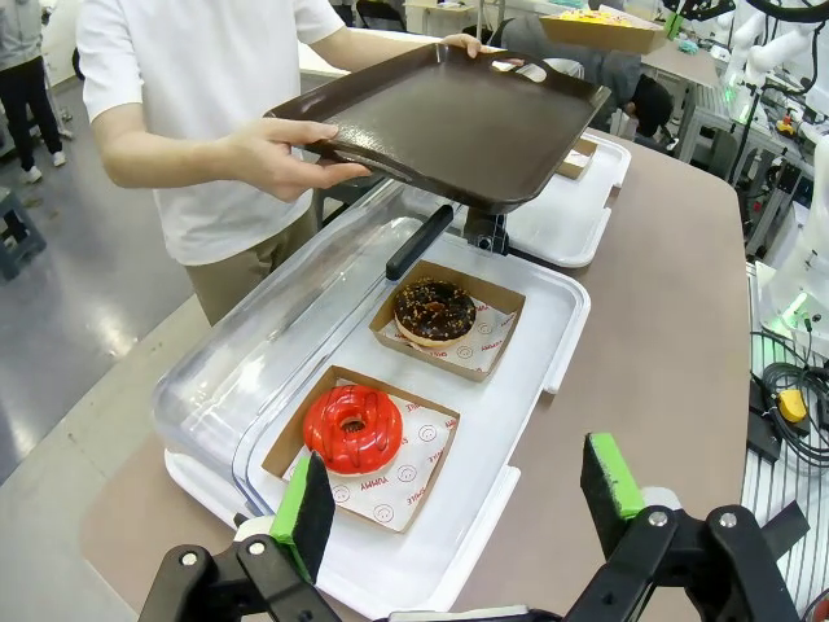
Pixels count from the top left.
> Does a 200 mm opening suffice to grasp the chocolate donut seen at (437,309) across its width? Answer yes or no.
Yes.
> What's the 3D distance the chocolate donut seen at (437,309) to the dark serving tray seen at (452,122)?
~214 mm.
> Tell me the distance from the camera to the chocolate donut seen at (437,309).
~525 mm.
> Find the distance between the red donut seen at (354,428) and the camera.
~425 mm.
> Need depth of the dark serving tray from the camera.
~504 mm.
